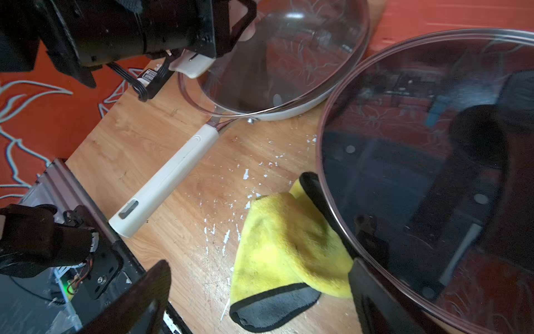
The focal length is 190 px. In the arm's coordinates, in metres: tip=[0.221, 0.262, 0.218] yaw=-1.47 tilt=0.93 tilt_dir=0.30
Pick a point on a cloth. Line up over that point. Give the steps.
Cloth: pixel (284, 240)
Spot straight below the gripper: (291, 263)
Gap right in the picture ≈ -0.006 m
Gap up in the picture ≈ 0.022 m
Picture right, in the arm's axes = (cos(yaw), sin(yaw)) = (cos(-1.47), sin(-1.47)) = (0.101, -0.995)
Picture up, in the arm's axes = (-sin(yaw), cos(yaw)) = (0.995, 0.101)
Move = gap right × picture right + gap up × picture up = -0.006 × (0.101, -0.995) + 0.022 × (0.995, 0.101) = (0.021, 0.008) m
Goal = tip + move = (0.221, 0.262) + (0.021, 0.008) = (0.242, 0.270) m
Length of the move = √(0.021² + 0.008²) = 0.022 m
Lined up before moving (within 0.02 m)? 0.022 ≥ 0.02, so no
